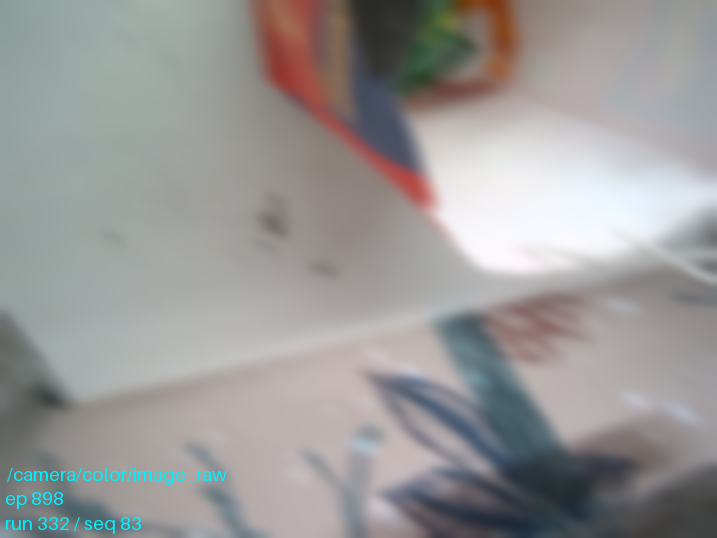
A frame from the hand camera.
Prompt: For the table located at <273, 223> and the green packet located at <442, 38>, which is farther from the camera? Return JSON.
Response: {"result": "table"}

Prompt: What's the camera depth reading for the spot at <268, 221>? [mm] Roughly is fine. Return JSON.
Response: {"result_mm": 413}

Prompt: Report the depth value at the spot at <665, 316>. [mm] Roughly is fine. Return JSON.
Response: {"result_mm": 610}

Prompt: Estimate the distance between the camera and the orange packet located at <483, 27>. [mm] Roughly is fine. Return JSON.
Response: {"result_mm": 285}

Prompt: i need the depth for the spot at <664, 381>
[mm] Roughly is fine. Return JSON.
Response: {"result_mm": 514}

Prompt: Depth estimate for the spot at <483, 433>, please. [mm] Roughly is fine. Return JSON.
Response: {"result_mm": 470}

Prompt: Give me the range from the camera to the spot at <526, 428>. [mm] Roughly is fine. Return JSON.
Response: {"result_mm": 473}

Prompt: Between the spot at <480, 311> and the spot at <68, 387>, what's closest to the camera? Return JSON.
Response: {"result": "spot at <68, 387>"}

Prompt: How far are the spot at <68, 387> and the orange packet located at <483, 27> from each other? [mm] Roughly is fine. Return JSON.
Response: {"result_mm": 597}

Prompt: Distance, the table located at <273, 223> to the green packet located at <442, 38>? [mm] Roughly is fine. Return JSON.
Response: {"result_mm": 248}

